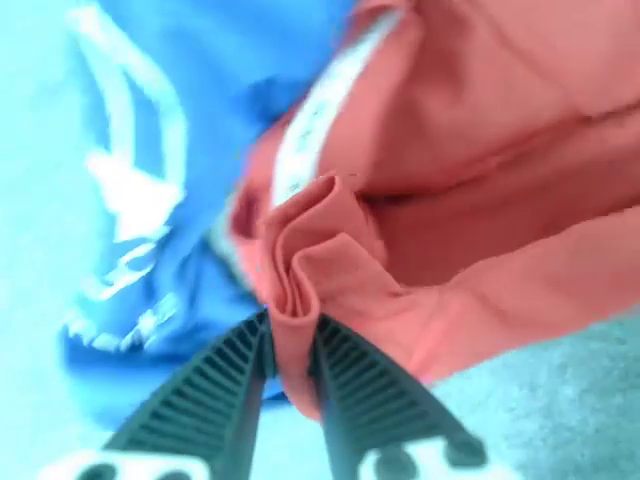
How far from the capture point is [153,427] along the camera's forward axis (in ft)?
0.279

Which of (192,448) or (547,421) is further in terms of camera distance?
(547,421)

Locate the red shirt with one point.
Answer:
[330,251]

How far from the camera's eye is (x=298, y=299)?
12.0 centimetres

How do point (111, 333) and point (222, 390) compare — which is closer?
point (222, 390)

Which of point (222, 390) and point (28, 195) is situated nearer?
point (222, 390)

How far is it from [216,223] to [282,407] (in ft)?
0.347

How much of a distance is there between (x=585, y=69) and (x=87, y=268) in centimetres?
25.5

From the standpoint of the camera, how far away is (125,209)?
19.0 cm

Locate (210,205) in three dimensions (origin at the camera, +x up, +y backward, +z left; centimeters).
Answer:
(1.6, -20.5, 4.9)

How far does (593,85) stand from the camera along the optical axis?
0.159 meters

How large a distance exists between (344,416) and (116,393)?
181 millimetres

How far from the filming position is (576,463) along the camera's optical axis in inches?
8.78

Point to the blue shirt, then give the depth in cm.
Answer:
[151, 149], 18.3 cm

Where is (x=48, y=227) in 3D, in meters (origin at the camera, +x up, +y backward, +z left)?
(0.007, -0.255, 0.152)

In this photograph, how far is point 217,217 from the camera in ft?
0.767

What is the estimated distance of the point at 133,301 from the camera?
22.1 centimetres

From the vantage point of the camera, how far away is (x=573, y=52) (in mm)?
160
